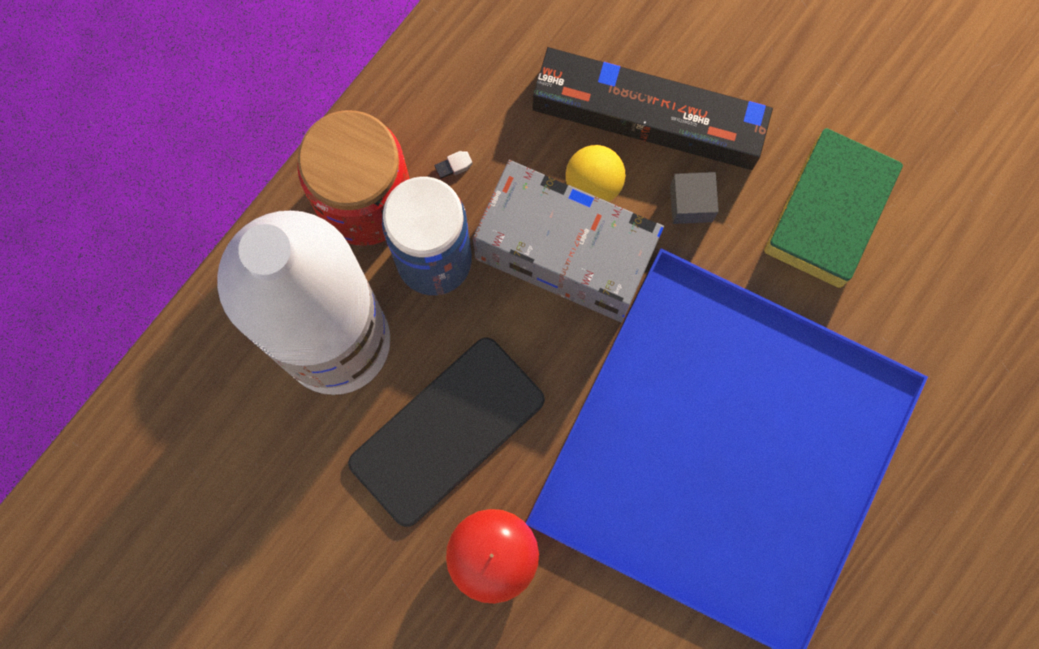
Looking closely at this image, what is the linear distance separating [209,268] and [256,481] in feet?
0.580

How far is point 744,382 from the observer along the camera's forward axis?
42.27 inches

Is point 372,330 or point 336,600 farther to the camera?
point 336,600

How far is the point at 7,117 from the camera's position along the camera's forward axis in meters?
1.813

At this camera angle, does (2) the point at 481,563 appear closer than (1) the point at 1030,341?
Yes

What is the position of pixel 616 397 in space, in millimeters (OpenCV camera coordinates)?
(77, 58, 1071)

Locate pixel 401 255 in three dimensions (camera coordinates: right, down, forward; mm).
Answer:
(-84, -49, 968)

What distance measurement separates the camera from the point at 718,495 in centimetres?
105.8

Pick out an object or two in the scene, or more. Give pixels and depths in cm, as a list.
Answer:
- box (651, 109): 107.8 cm

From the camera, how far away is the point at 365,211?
3.279 ft

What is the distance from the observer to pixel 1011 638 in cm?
104.2

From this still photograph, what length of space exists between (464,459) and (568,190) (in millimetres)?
224

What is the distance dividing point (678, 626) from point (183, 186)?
3.385 ft

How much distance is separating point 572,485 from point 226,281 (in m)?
0.351

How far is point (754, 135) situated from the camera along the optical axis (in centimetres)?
107.4

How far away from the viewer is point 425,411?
1.063 meters

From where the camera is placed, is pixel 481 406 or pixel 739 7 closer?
pixel 481 406

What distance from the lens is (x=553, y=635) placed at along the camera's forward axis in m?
1.041
